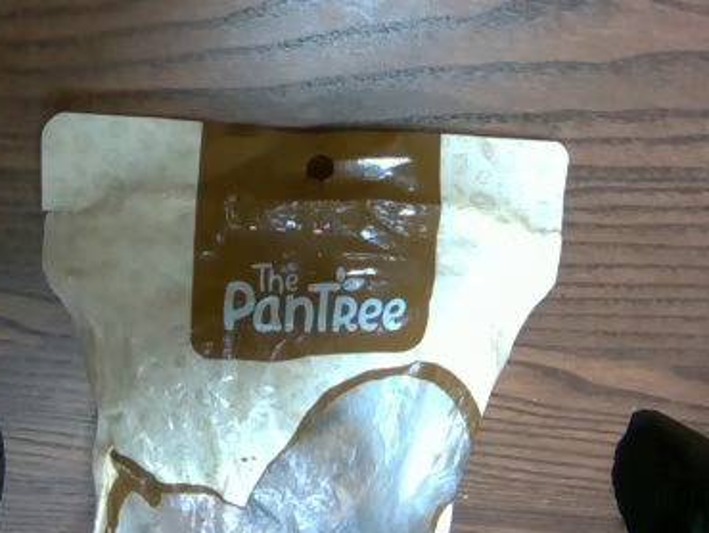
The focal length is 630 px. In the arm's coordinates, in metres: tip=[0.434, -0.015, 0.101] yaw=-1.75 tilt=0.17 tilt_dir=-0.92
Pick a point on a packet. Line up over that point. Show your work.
Packet: at (299, 273)
Going straight down, the gripper lands at: (251, 252)
Offset right in the picture ≈ 0.013 m
Offset up in the picture ≈ -0.006 m
Picture right, in the arm's axes = (cos(yaw), sin(yaw)) = (cos(-1.75), sin(-1.75)) = (-0.178, -0.984)
Picture up, in the arm's axes = (-sin(yaw), cos(yaw)) = (0.984, -0.178)
Move = offset right · picture right + offset up · picture up = 0.013 · (-0.178, -0.984) + (-0.006) · (0.984, -0.178) = (-0.008, -0.012) m
Goal = tip + move = (0.434, -0.015) + (-0.008, -0.012) = (0.426, -0.027) m
Distance to move = √((-0.008)² + (-0.012)²) = 0.014 m
Lined up already (within 0.02 m)? 0.014 < 0.02, so yes
